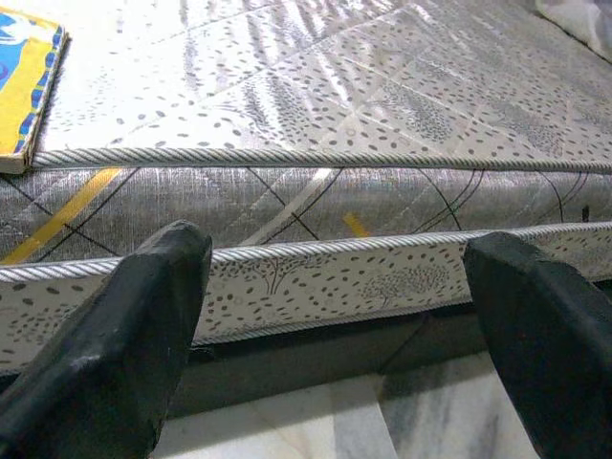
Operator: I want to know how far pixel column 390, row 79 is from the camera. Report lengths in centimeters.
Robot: Pixel column 390, row 79 is at a depth of 43.2 centimeters.
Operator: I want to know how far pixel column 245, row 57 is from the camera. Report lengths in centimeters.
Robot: Pixel column 245, row 57 is at a depth of 38.4 centimeters.
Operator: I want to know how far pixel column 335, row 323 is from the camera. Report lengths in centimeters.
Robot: Pixel column 335, row 323 is at a depth of 44.7 centimeters.
